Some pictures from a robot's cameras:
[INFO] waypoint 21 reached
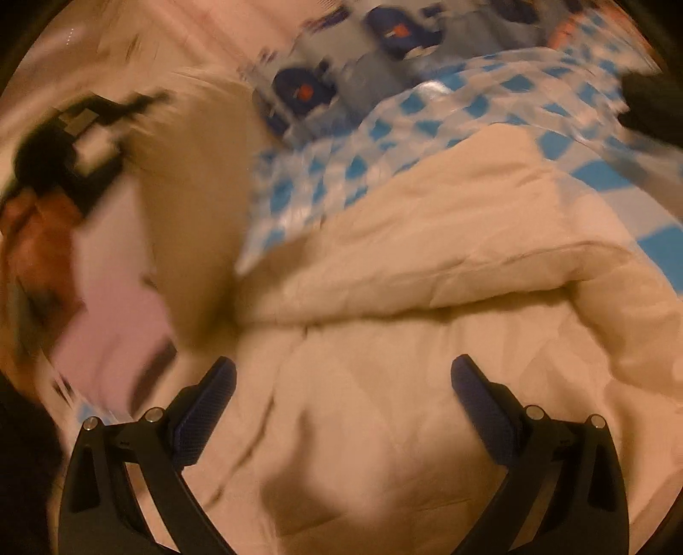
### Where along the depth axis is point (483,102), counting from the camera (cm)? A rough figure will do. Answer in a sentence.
That's 36 centimetres.

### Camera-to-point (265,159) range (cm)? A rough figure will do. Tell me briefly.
Roughly 72 centimetres.

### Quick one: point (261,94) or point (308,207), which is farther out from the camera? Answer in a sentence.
The more distant is point (261,94).

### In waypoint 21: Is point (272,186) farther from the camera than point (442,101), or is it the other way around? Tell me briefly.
Point (272,186), I'd say.

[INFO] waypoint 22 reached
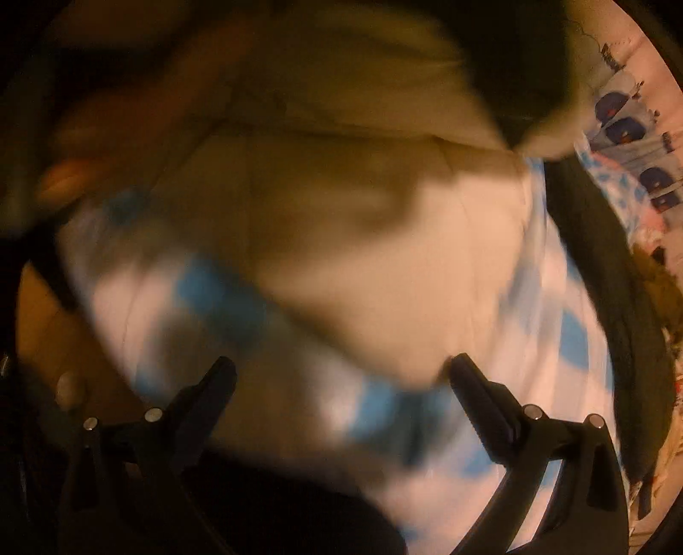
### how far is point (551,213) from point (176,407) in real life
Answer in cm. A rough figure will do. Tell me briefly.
Roughly 43 centimetres.

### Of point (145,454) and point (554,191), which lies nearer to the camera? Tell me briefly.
Point (145,454), I think.

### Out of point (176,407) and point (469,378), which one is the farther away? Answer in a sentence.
That would be point (469,378).

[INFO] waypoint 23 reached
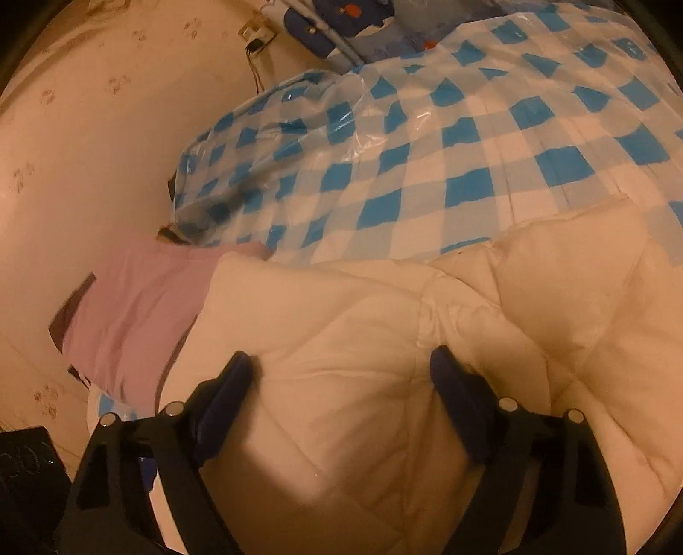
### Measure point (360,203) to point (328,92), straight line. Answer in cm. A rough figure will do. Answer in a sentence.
My estimate is 38 centimetres.

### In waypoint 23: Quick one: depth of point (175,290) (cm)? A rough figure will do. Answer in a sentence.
That's 42 centimetres.

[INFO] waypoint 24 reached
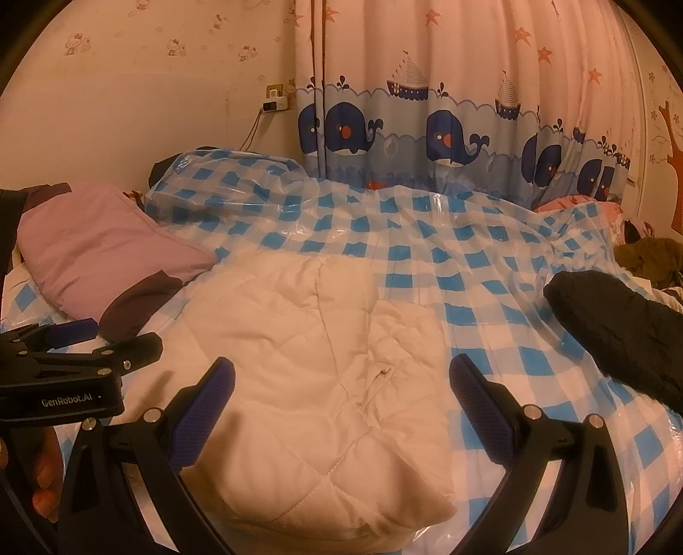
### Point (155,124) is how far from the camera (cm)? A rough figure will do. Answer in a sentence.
The depth is 71 centimetres.

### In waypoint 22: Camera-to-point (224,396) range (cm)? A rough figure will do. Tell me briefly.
9 centimetres.

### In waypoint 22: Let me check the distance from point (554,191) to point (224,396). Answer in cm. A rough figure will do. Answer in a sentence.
My estimate is 44 centimetres.

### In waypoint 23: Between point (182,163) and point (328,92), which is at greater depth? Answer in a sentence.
Point (182,163) sits farther back.

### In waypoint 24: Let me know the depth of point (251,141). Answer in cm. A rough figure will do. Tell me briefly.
About 112 centimetres.

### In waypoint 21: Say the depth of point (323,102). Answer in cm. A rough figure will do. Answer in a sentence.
It's roughly 78 centimetres from the lens.

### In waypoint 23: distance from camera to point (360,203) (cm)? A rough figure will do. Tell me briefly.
35 centimetres from the camera.

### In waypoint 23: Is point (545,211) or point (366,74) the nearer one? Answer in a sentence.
Point (545,211) is closer to the camera.

